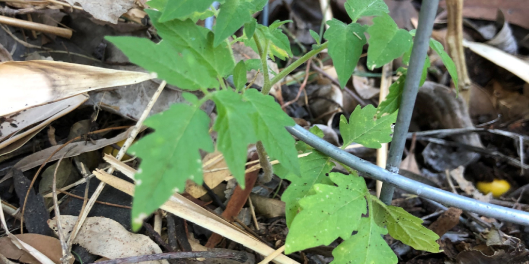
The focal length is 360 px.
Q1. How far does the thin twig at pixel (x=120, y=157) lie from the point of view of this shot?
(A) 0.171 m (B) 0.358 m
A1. A

